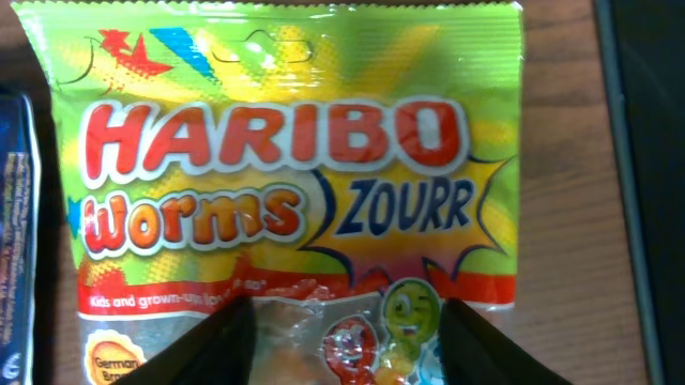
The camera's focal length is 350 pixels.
**Question:** If I'm looking through this camera, how far away is point 145,339?
**Answer:** ~9.0 cm

**Question:** How far from the camera would you say point 299,49 is?
**Answer:** ~9.9 cm

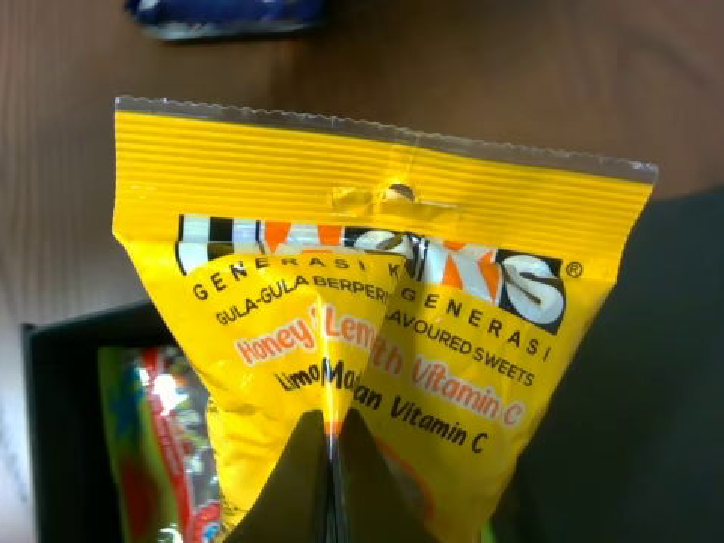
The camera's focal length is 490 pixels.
**Question:** If I'm looking through this camera, how far away is point 661,448?
**Answer:** ~26.4 cm

**Question:** How far from the camera would you say point 377,320 is?
**Answer:** ~9.5 cm

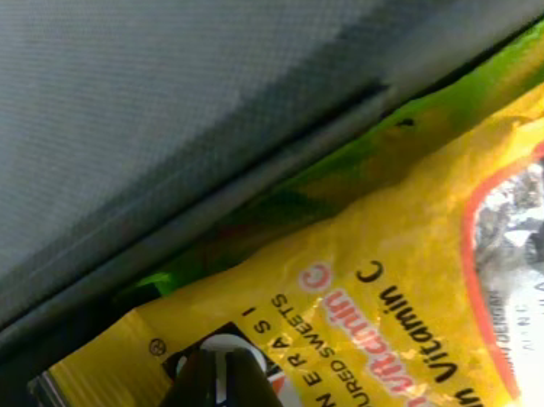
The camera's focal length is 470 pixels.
**Question:** If I'm looking through this camera, how far away is point 6,42?
**Answer:** ~7.4 cm

**Question:** How far from the camera would you say point 517,297 is?
**Answer:** ~8.7 cm

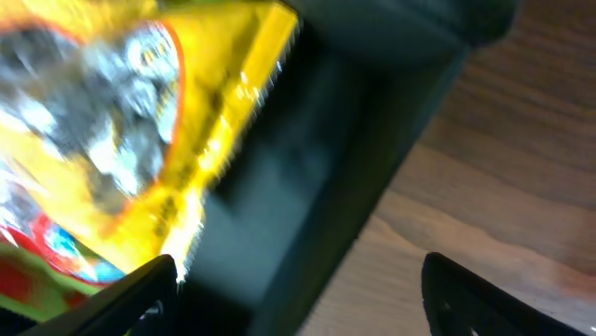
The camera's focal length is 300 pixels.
**Question:** If I'm looking through this camera, how far away is point 445,237?
**Answer:** ~14.6 cm

**Question:** How far from the camera would you say point 264,259 is?
**Answer:** ~15.4 cm

